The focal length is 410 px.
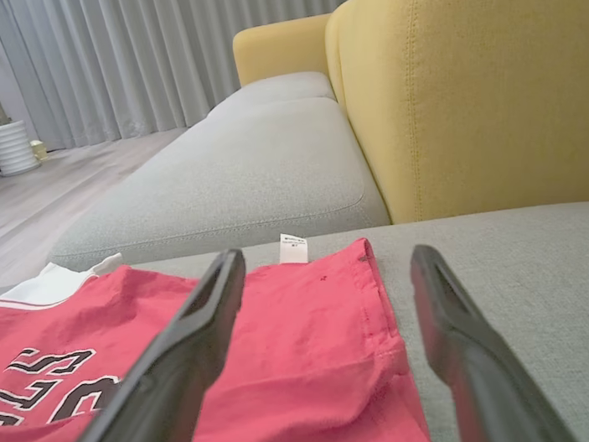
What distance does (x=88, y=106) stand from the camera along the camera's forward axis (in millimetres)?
3821

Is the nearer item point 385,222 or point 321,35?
point 385,222

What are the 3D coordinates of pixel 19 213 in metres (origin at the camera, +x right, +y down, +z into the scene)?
(-1.417, -0.038, 2.209)

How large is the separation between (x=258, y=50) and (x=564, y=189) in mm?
2549

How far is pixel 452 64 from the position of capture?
46.8 cm

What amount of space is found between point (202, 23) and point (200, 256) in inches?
139.42

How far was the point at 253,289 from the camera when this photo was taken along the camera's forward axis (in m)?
0.344

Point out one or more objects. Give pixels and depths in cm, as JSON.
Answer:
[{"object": "yellow sofa backrest", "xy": [489, 59], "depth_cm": 46.0}]

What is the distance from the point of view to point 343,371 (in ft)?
0.661

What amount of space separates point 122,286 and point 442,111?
398 millimetres

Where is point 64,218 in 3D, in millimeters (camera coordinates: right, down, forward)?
(-1061, -11, 1971)

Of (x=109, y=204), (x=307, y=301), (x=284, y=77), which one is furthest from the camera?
(x=284, y=77)

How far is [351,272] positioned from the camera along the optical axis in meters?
0.332

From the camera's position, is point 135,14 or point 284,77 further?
point 135,14

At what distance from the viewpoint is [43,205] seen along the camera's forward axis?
2.280 m

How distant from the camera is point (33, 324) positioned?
1.170ft

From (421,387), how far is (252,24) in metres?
3.724

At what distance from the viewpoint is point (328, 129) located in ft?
3.305
